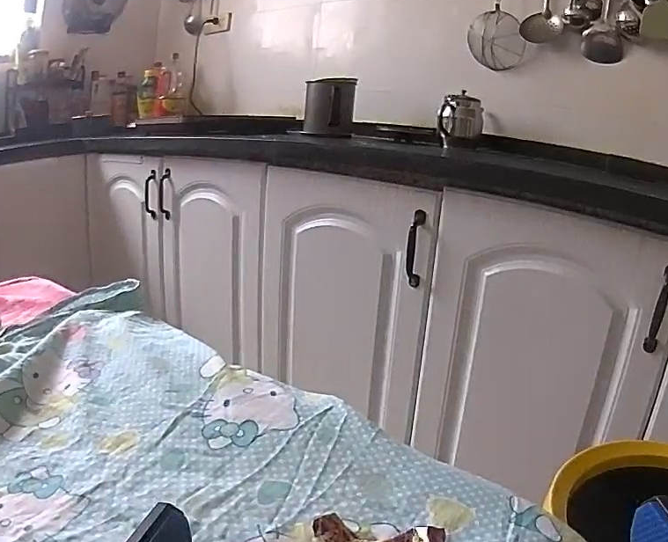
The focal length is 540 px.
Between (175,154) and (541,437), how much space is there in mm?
1014

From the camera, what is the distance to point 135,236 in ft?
4.710

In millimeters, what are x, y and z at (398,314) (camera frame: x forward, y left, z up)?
(922, -110, -74)

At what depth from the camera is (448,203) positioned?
0.824 meters

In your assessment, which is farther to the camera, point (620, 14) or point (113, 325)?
point (620, 14)

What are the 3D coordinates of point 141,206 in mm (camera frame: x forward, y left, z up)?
(1389, 516, 185)

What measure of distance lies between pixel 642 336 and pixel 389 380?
459 millimetres

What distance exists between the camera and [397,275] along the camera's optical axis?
908 mm

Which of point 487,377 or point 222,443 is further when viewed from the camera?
point 487,377

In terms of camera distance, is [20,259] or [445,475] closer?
[445,475]

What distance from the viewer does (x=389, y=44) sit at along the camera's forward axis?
146.3 cm

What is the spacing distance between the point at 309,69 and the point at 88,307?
129.3cm

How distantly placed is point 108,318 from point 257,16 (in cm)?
155.0

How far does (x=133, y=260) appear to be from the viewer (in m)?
1.468

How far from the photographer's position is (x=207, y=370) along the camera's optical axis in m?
0.457

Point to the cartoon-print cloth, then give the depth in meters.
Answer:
(96, 472), 0.318 meters

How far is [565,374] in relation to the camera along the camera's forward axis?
2.427ft

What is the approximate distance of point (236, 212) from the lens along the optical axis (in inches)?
45.18
